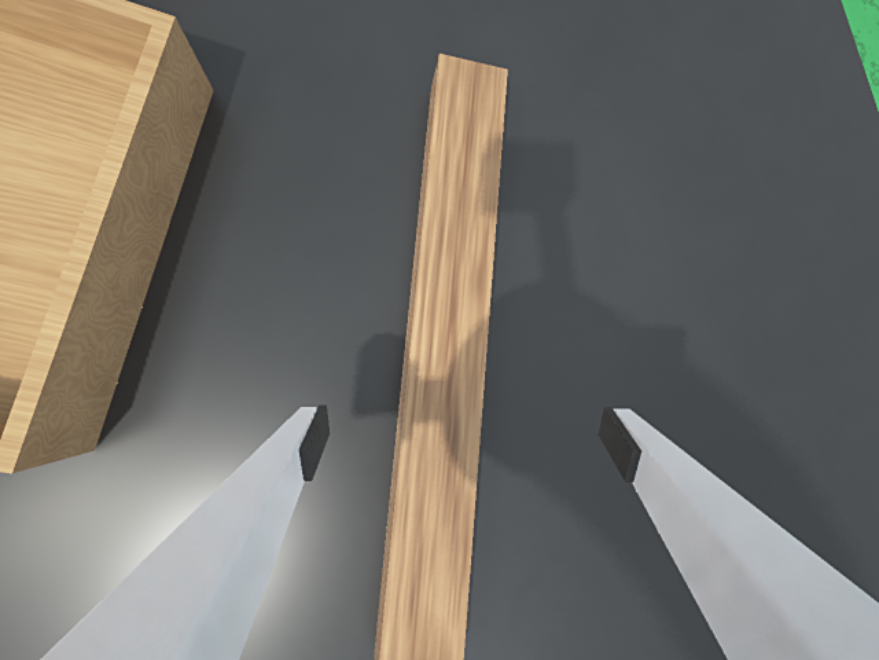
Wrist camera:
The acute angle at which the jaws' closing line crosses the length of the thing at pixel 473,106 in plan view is 85°.
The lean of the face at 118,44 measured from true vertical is 0°.
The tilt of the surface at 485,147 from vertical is 90°.
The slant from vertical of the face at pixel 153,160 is 0°.
